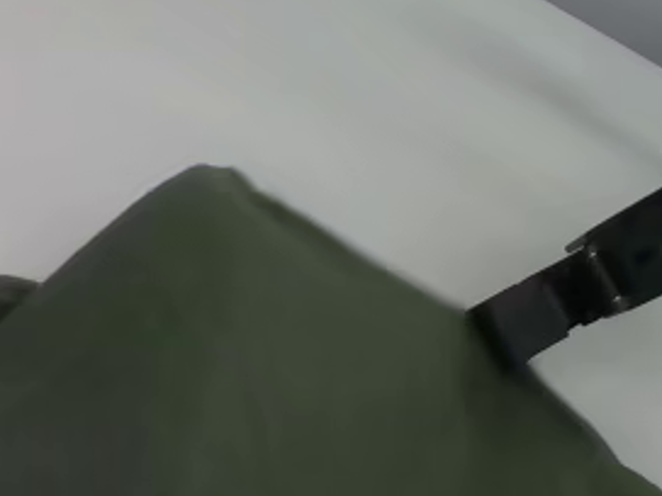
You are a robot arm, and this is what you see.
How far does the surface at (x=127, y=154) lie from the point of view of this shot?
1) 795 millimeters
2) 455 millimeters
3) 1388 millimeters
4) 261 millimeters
2)
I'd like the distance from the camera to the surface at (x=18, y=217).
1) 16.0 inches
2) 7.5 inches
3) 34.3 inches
1)
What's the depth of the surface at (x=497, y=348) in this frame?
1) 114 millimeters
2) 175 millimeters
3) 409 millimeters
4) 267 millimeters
3)
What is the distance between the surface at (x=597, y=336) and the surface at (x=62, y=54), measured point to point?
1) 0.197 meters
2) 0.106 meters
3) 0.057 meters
1)
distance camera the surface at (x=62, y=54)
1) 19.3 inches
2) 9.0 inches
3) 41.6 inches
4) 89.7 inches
1)
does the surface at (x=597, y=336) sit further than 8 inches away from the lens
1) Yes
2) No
1)
